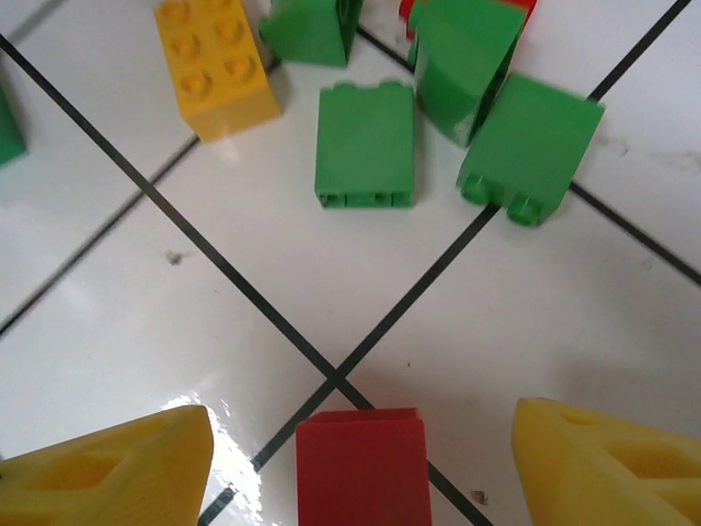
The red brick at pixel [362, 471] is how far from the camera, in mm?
102 mm.
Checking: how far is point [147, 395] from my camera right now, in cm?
14.5 cm.
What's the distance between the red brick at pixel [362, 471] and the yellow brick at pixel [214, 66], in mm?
136 mm.
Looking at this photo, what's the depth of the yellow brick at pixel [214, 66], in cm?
14.9 cm.
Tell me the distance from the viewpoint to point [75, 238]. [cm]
16.1 cm.
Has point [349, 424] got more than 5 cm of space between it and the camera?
Yes.
